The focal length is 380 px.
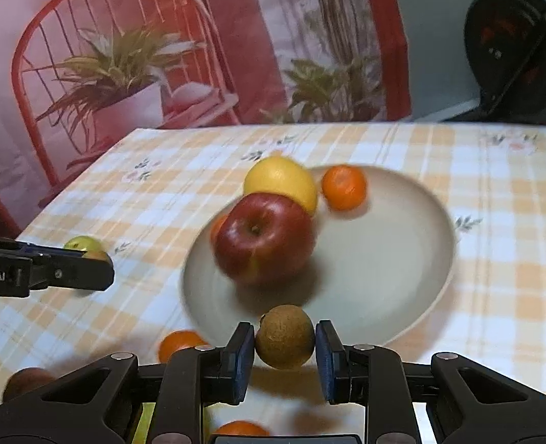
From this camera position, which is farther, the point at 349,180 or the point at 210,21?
the point at 210,21

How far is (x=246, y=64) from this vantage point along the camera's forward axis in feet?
2.512

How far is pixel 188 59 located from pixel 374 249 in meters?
0.599

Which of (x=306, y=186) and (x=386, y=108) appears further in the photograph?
(x=386, y=108)

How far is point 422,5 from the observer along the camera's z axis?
115.5 cm

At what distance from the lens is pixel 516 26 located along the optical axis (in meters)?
0.909

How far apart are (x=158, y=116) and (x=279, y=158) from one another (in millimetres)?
502

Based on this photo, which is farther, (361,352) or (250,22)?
(250,22)

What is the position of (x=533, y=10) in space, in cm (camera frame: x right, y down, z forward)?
(76.2, -64.3, 80.8)

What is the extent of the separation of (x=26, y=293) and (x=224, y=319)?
0.450 ft

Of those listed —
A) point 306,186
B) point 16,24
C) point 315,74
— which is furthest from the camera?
point 315,74

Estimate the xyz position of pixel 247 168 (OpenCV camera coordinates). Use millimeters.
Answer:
(-29, -61, 430)

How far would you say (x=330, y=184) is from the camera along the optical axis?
0.305m

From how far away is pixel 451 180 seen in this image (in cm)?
31.4

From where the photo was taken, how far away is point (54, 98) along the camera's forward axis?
602 millimetres

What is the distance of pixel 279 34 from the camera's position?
765 millimetres

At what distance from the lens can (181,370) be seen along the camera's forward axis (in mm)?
83

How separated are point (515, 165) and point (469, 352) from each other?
20.9 cm

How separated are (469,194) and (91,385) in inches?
12.18

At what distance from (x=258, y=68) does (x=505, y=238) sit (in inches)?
26.35

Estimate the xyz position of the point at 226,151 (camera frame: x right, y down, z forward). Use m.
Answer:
(-0.059, -0.090, 0.482)

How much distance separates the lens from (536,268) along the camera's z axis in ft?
0.707

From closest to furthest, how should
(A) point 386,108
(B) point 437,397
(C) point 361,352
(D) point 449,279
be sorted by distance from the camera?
(B) point 437,397 < (C) point 361,352 < (D) point 449,279 < (A) point 386,108
